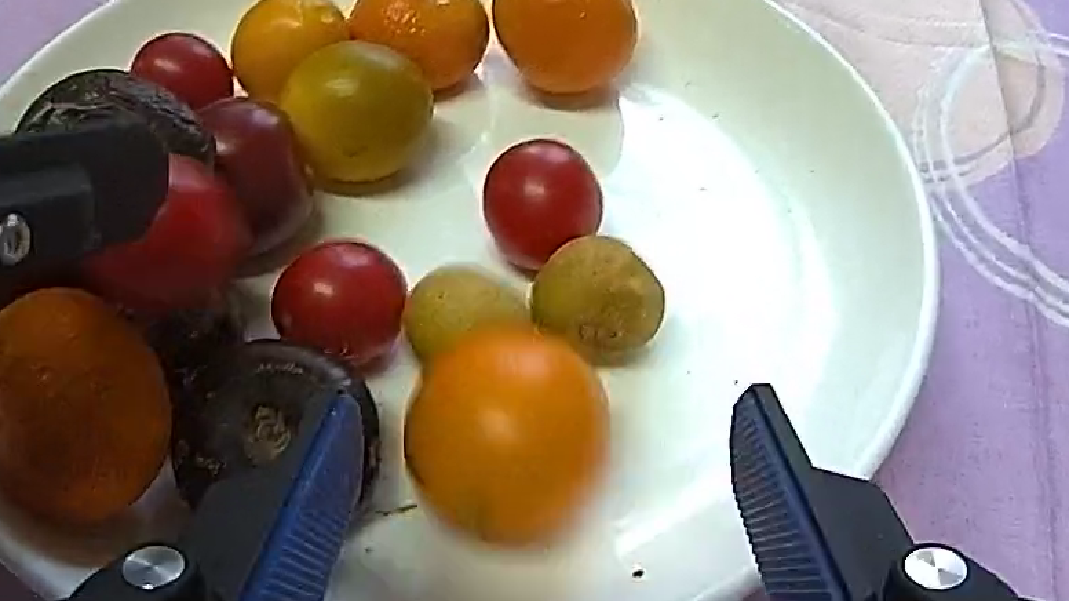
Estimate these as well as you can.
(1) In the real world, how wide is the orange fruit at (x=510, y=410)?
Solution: 3.6cm
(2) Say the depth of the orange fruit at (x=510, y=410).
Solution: 14.1cm
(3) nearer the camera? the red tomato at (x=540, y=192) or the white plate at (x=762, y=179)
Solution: The red tomato
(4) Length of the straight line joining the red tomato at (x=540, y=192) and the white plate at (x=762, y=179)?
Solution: 7.1cm
